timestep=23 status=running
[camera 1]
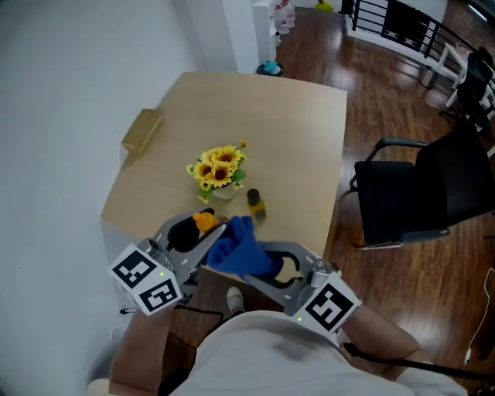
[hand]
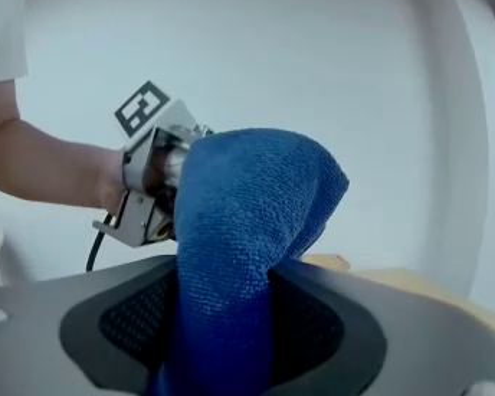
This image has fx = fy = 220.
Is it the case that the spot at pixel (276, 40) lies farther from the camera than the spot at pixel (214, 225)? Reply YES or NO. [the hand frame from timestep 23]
YES.

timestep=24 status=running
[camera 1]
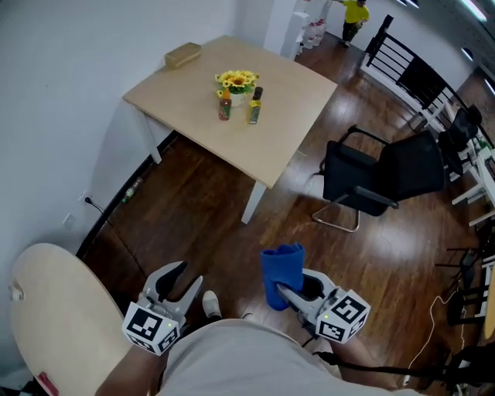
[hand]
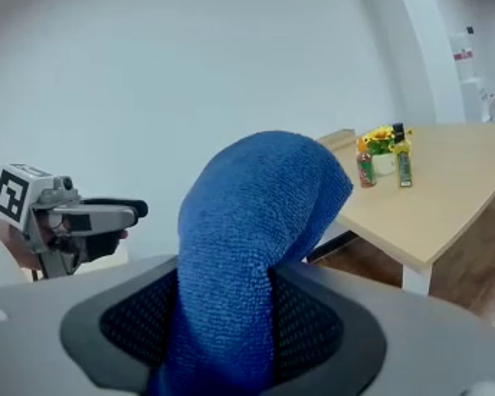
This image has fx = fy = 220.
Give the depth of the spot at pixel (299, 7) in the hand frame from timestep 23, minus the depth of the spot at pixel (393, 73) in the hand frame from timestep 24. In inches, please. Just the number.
-23.4

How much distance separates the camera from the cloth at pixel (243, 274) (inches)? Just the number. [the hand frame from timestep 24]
3.4

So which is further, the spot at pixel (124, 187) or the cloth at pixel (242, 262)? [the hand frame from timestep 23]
spot at pixel (124, 187)

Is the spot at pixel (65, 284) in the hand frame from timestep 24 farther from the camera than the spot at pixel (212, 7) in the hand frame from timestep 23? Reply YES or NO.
NO.

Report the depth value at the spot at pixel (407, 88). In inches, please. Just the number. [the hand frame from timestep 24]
53.8

